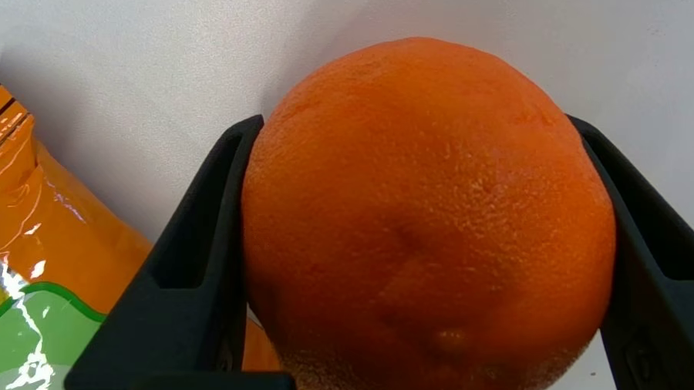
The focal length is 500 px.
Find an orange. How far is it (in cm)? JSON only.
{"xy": [429, 226], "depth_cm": 7.4}
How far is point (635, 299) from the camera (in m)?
0.08
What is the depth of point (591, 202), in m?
0.08
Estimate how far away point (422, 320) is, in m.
0.07
